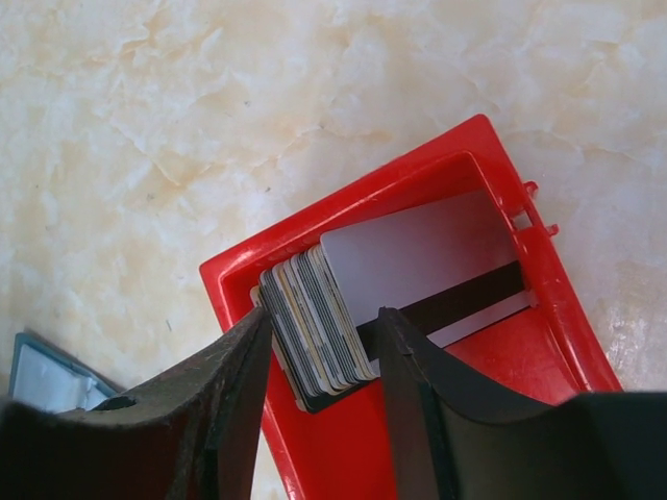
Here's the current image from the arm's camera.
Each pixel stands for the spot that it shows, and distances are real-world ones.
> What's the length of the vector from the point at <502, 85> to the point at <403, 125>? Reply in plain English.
The distance from the point at <502, 85> to the point at <403, 125> is 4.9 cm.
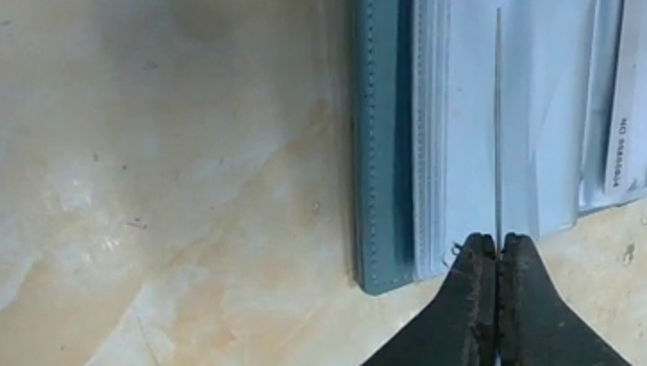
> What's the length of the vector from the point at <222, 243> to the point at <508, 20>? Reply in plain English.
The distance from the point at <222, 243> to the point at <508, 20> is 9.3 cm.
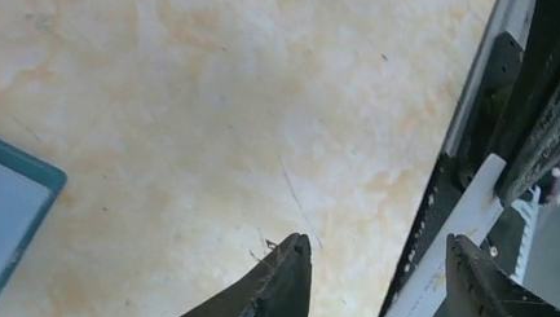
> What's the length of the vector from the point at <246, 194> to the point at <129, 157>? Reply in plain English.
The distance from the point at <246, 194> to the point at <129, 157> is 7.1 cm.
